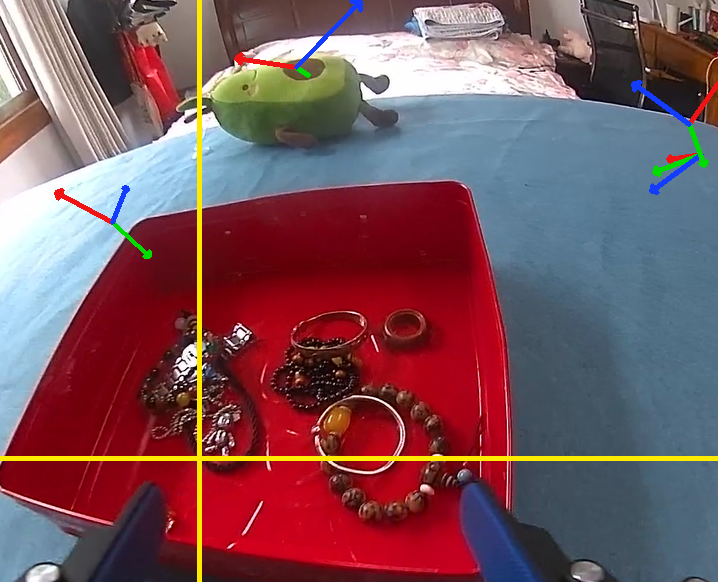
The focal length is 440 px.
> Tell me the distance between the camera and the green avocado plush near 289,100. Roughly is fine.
0.46m
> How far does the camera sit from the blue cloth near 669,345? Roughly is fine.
0.24m
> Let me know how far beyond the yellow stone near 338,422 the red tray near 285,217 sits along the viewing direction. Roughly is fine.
0.08m
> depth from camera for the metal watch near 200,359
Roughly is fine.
0.26m
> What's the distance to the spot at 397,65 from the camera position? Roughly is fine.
1.83m
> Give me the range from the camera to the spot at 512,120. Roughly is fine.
0.50m
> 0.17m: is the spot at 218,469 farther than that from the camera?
Yes
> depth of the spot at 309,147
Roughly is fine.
0.50m
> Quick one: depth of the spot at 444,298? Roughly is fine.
0.29m
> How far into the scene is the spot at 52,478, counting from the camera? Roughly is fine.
0.19m
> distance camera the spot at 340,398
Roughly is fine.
0.24m
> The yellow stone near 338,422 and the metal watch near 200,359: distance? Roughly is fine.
0.10m
